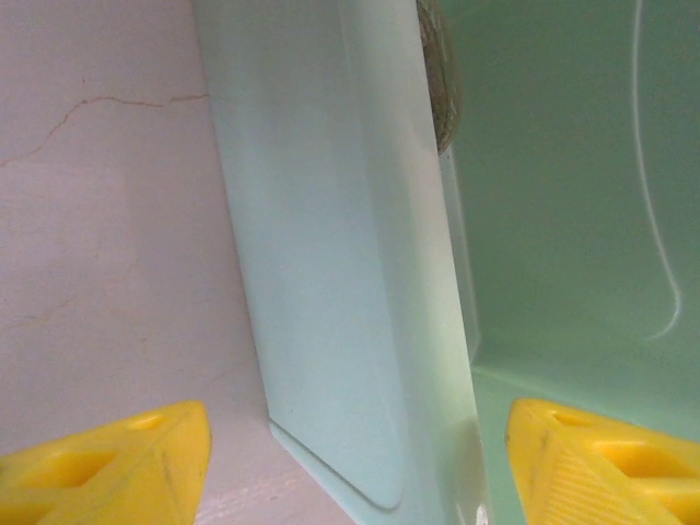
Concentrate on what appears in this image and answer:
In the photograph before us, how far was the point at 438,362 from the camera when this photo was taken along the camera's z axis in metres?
0.096

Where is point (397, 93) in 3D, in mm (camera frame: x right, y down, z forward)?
(10, -36, 91)

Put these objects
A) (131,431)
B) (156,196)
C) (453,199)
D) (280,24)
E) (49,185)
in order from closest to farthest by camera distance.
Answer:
(131,431)
(280,24)
(49,185)
(156,196)
(453,199)

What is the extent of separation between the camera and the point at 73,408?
215 millimetres

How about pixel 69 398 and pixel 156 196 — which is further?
pixel 156 196

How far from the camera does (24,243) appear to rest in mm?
206

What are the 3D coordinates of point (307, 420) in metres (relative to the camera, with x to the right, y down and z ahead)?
(-0.020, 0.075, 0.203)

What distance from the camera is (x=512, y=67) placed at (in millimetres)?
320

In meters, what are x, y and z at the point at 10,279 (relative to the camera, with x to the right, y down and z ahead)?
(-0.162, 0.008, 0.203)

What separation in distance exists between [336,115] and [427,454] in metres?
0.092

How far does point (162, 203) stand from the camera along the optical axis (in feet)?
0.791

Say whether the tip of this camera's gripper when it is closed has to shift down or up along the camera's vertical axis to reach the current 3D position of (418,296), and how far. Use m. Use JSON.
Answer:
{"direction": "up", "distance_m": 0.027}

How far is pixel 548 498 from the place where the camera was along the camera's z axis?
76mm

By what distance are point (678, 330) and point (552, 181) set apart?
0.415ft

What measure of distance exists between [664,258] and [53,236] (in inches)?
13.79

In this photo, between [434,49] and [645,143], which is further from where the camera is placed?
[434,49]

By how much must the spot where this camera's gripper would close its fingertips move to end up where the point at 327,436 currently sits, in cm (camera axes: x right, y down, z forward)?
(-1.2, 4.1, 9.1)

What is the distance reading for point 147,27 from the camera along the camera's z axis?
0.239 m

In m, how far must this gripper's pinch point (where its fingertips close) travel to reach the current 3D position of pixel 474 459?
0.030

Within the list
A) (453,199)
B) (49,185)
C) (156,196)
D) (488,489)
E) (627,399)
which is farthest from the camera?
(453,199)

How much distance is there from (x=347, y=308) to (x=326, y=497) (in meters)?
0.212

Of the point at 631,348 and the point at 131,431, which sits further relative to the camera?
the point at 631,348

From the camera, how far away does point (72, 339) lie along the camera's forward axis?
21.6 cm

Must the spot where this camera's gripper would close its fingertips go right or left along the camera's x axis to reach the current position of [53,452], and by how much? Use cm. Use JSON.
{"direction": "left", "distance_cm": 5.0}

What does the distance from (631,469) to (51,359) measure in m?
0.240

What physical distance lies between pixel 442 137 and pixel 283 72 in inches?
7.09

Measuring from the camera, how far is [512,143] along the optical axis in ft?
1.093
